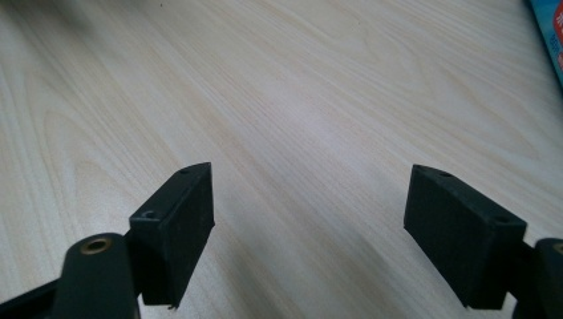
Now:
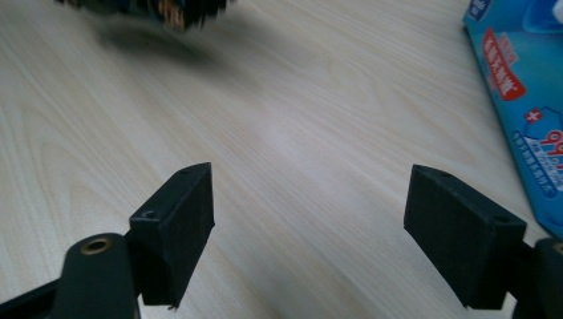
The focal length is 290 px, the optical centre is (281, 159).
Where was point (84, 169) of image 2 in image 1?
[90, 143]
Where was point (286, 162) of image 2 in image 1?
[317, 146]
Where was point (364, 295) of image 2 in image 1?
[408, 305]
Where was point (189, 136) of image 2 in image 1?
[207, 110]
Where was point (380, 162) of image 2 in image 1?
[426, 151]
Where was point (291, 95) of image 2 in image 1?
[323, 69]
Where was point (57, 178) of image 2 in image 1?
[61, 152]
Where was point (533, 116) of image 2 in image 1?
out of view
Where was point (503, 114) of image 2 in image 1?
out of view
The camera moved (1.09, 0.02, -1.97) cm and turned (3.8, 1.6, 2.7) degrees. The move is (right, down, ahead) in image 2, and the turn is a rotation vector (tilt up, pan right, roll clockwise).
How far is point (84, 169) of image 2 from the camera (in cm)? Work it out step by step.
In image 1: (90, 143)
Lens distortion: small
With the camera's turn undone = (90, 143) rotated by (-3.8, -1.6, -2.7) degrees = (78, 171)
Disparity in x = 78 - 84 = -6 px, too small to triangulate
Depth by eye ≈ 16.1 cm
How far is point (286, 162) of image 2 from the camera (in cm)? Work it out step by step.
In image 1: (317, 146)
Lens distortion: small
With the camera's turn undone = (317, 146) rotated by (-3.8, -1.6, -2.7) degrees = (309, 164)
Disparity in x = 309 - 286 = 23 px
Pixels from centre = 309 - 281 = 28 px
Depth = (focal length * move right - pixels from centre * move ahead) / disparity = (290 * 1.09 - 28 * (-1.97)) / 23 = (316.1 - (-55.16)) / 23 = 371.26 / 23 = 16.1 cm
